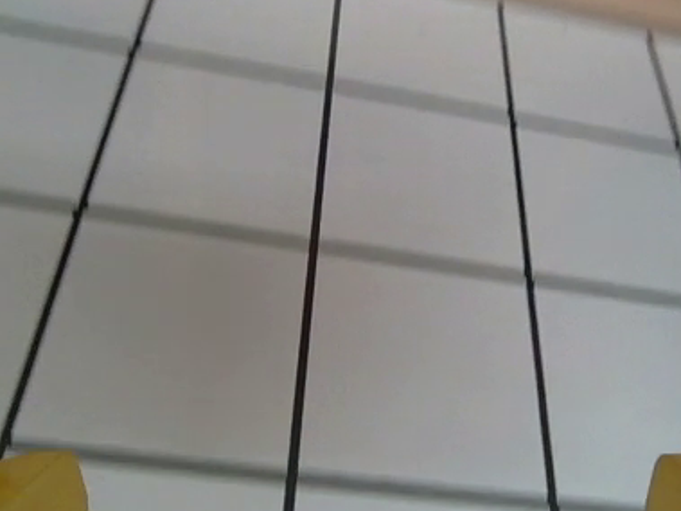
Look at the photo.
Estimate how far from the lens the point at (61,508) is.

3.4 inches

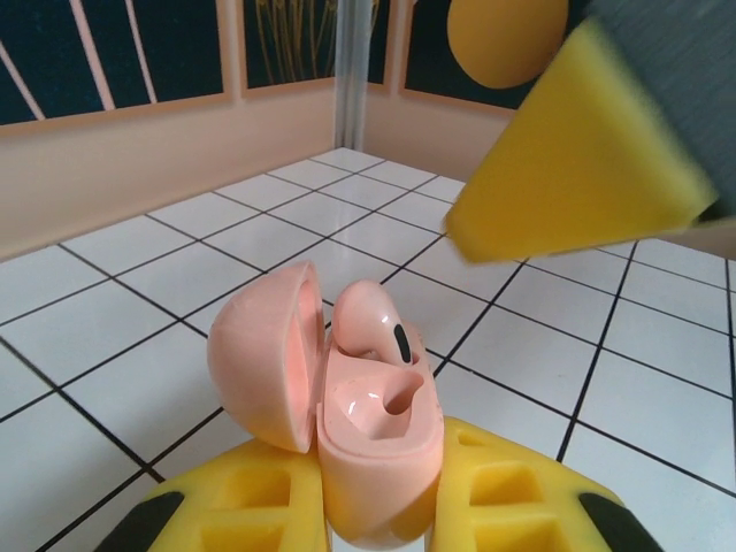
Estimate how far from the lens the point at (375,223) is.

22.4 inches

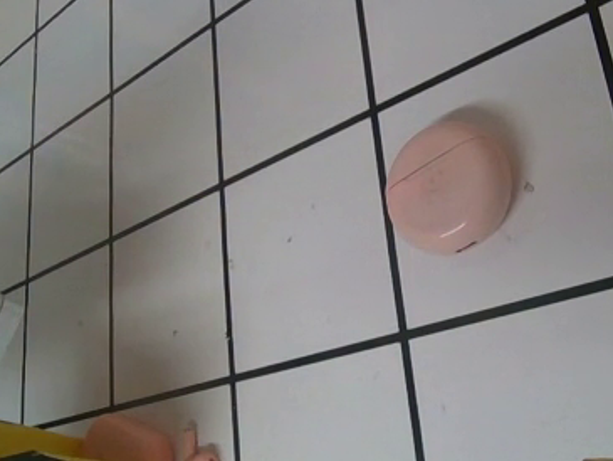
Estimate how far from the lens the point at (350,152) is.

11.7 inches

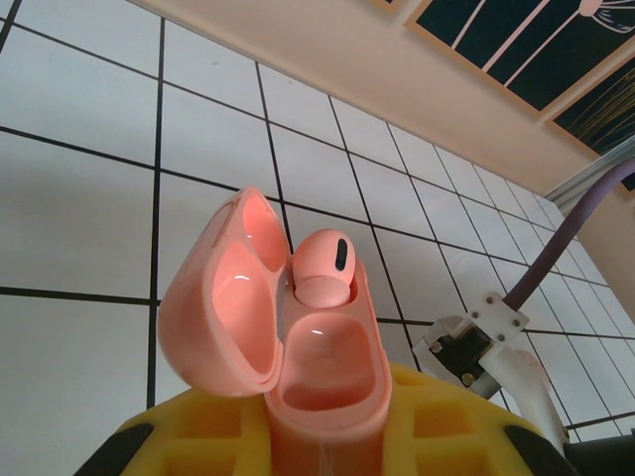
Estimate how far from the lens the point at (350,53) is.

19.3 inches

